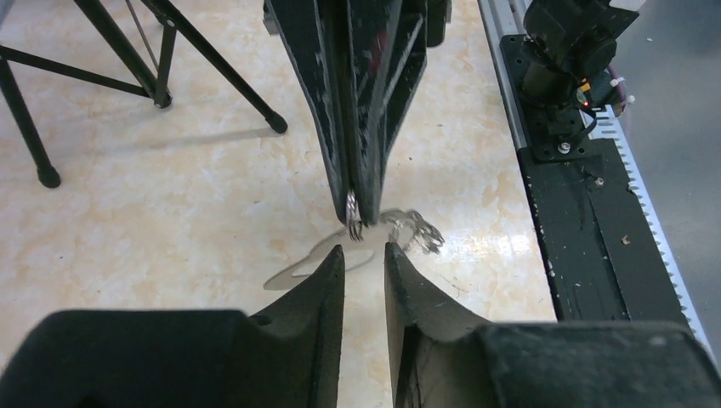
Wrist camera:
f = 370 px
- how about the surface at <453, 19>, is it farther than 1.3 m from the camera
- Nope
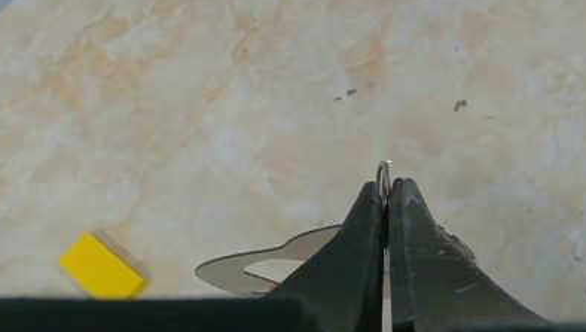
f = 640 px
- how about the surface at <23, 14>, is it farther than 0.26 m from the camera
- Yep
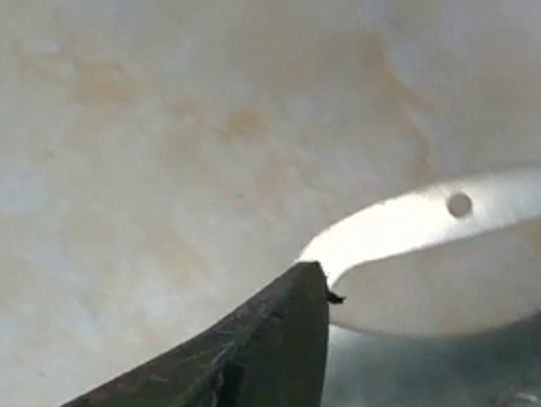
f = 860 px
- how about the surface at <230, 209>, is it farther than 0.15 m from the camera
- Yep
